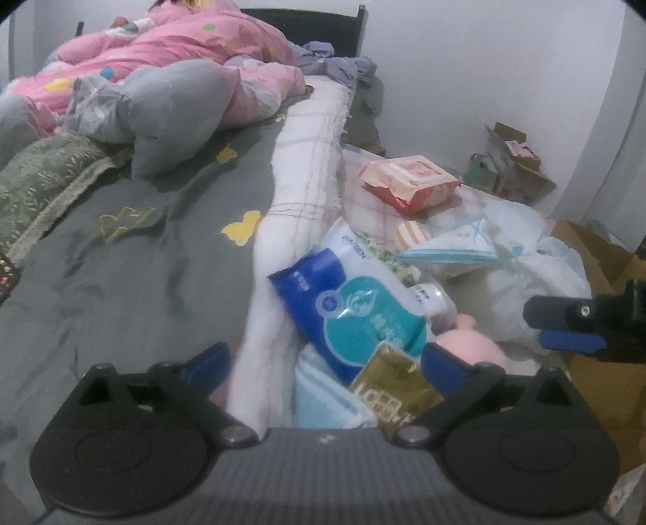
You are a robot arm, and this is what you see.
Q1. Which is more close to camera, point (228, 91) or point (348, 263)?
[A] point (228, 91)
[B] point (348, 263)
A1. [B] point (348, 263)

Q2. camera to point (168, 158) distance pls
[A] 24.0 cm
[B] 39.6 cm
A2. [B] 39.6 cm

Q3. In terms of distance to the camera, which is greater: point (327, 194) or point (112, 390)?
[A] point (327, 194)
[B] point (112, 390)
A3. [A] point (327, 194)

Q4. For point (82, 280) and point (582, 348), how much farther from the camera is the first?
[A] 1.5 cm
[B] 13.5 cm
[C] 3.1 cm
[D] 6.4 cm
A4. [D] 6.4 cm

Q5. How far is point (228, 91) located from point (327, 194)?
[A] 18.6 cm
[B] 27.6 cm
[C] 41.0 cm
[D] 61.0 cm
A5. [B] 27.6 cm

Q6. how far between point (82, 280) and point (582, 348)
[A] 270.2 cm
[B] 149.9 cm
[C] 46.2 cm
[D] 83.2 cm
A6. [C] 46.2 cm

